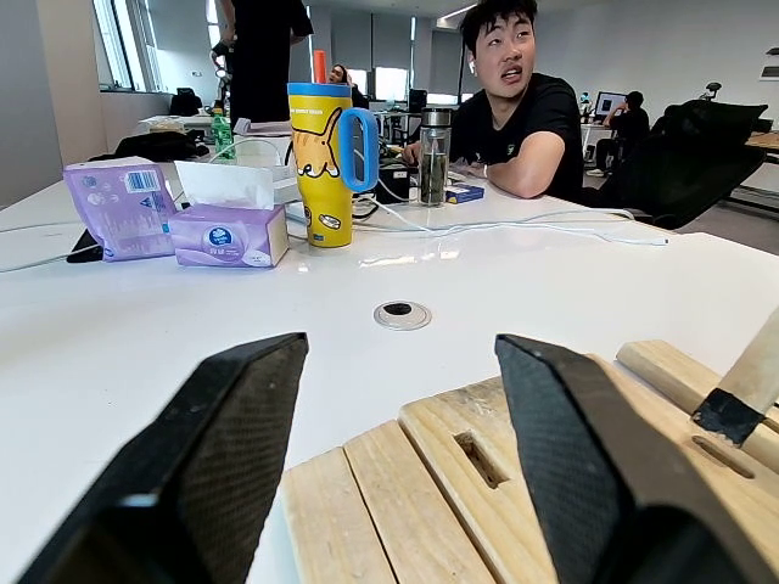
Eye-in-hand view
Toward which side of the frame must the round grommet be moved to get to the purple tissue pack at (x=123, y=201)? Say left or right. left
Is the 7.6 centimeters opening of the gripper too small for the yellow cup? Yes
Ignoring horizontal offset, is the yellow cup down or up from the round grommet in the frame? up
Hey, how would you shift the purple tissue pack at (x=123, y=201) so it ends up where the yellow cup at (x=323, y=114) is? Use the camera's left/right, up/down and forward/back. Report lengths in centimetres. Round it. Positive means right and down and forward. 23, -11, 2
